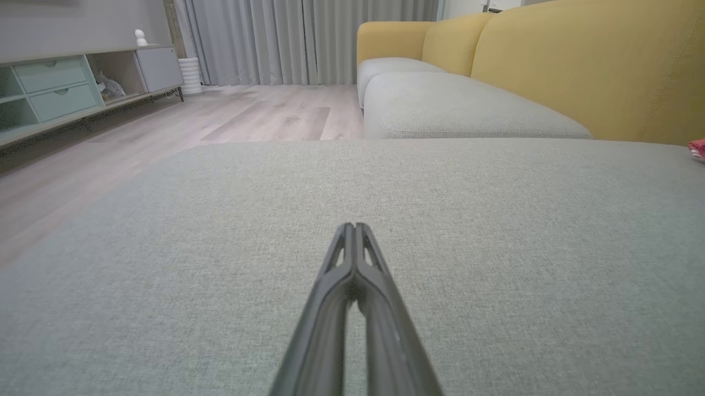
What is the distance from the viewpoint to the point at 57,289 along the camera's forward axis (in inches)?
7.48

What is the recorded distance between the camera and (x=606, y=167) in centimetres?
32.8

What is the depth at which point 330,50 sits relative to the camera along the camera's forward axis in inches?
129.83

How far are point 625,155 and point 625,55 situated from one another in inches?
18.93

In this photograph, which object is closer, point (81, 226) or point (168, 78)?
point (81, 226)

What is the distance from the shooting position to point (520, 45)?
3.455 ft

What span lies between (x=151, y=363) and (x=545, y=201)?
33.9 cm

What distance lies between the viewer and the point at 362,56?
262.6 centimetres

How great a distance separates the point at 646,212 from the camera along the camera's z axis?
0.805ft

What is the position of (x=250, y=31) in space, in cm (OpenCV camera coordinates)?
(-124.0, -215.9, 318.8)

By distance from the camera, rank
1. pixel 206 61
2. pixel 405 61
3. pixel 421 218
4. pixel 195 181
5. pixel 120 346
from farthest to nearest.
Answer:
1. pixel 206 61
2. pixel 405 61
3. pixel 195 181
4. pixel 421 218
5. pixel 120 346

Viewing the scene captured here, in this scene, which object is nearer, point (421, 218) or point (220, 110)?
point (421, 218)

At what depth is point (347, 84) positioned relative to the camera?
11.433ft

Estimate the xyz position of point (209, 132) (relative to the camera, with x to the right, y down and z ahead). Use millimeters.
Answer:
(-945, -508, 1747)

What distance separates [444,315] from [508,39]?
1.422 meters

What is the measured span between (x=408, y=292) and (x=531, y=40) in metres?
1.240

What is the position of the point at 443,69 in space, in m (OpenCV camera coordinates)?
(0.649, -1.009, 1.904)

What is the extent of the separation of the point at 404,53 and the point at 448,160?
2.626 metres

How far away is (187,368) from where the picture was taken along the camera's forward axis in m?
0.146

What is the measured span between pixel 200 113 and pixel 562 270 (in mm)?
2583

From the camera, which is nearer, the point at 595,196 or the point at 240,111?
the point at 595,196

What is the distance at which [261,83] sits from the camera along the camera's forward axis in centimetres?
348.6

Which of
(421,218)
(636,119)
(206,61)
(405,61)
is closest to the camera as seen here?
(421,218)
